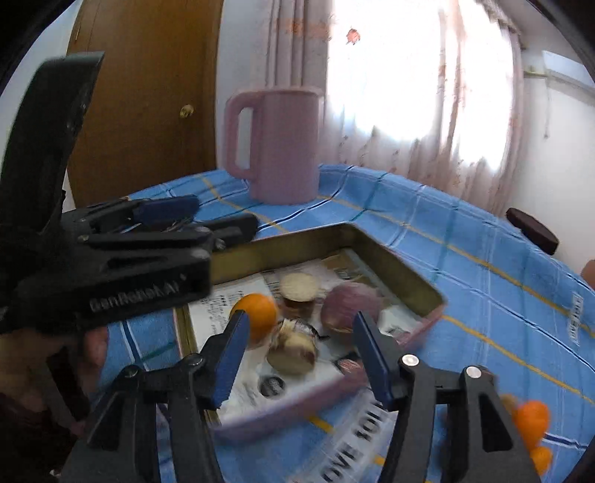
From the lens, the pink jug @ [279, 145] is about 0.352 m away.
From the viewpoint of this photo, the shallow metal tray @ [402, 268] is 0.202 m away.
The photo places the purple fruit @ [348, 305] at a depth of 0.154 m.
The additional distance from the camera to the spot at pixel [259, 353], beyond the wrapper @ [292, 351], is 0.026 m.
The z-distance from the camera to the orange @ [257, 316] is 0.160 m.
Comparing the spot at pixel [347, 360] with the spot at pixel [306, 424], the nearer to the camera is the spot at pixel [306, 424].
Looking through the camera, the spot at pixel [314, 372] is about 0.153 m away.
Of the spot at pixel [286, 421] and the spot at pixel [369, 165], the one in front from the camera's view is the spot at pixel [286, 421].
